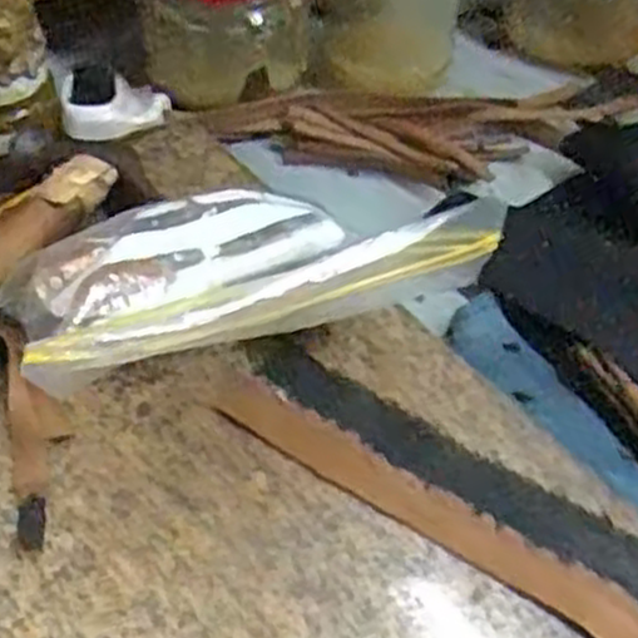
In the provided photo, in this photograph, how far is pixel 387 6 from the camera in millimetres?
562

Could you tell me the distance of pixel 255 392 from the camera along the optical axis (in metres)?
0.399

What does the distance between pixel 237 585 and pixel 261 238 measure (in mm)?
135

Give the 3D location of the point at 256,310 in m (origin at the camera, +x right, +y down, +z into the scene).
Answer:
(-0.021, -0.003, 0.327)

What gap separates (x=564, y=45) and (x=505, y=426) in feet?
1.032

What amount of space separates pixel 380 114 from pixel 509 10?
12.7 cm

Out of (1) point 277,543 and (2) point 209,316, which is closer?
(2) point 209,316

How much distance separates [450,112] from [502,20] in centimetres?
10.4

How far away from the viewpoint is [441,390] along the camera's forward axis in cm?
40.9

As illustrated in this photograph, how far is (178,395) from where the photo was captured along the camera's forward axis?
0.398 meters

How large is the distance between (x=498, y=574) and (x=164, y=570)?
11.5 cm

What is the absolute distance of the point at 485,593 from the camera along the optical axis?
34.8 centimetres

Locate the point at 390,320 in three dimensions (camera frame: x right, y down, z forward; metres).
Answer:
(0.030, 0.000, 0.429)

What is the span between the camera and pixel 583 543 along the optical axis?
0.365m

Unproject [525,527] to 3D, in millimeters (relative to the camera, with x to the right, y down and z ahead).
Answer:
(72, 73, 368)

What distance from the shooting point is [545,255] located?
0.475 metres

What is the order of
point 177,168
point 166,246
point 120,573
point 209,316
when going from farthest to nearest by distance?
point 177,168, point 166,246, point 120,573, point 209,316

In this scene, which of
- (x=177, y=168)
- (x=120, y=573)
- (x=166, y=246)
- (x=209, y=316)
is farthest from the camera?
(x=177, y=168)

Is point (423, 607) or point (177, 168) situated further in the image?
point (177, 168)

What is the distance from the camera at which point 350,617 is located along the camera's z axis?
34.0 centimetres

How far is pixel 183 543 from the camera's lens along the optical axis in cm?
35.4

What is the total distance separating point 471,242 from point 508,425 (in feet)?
0.265
